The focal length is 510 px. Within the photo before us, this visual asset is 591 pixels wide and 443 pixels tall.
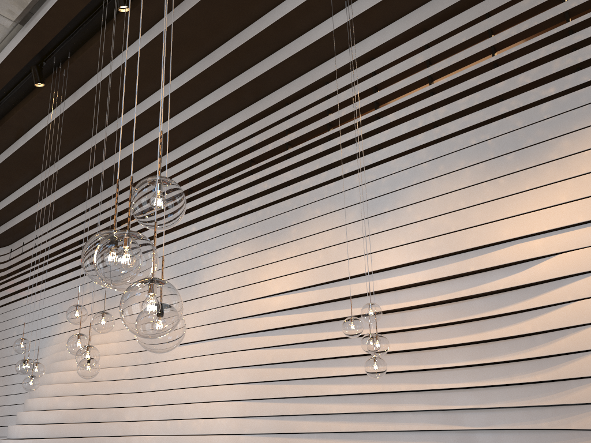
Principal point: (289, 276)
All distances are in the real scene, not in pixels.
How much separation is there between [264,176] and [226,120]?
4.07ft

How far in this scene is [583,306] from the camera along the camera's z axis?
143 inches

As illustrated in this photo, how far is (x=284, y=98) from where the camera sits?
600 centimetres

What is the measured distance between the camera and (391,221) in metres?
4.71

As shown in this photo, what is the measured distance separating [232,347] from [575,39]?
431 cm

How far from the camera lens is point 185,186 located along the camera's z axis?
23.2ft

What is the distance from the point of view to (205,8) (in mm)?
5354

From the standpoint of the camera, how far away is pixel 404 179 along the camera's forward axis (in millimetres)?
4705

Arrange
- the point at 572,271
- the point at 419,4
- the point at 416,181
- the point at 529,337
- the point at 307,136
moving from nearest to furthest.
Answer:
the point at 572,271 → the point at 529,337 → the point at 416,181 → the point at 419,4 → the point at 307,136

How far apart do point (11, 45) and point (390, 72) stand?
14.9 ft

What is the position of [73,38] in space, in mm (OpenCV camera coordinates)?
(-2610, -2872, 6148)

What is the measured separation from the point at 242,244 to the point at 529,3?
11.9ft

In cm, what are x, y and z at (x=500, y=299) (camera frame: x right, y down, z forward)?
(171, 18, 412)

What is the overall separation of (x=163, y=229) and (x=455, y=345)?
362 cm

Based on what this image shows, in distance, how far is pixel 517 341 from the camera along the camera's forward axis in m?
4.09

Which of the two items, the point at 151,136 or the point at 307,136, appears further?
the point at 151,136

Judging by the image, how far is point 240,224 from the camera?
6.05 metres

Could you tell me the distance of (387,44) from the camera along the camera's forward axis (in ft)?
17.0

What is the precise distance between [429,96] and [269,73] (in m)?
1.94

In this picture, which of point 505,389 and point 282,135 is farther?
point 282,135

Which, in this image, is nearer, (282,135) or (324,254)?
(324,254)

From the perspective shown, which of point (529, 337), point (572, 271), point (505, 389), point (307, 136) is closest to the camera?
point (572, 271)

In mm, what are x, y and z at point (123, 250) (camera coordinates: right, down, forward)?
(-427, -66, 1305)
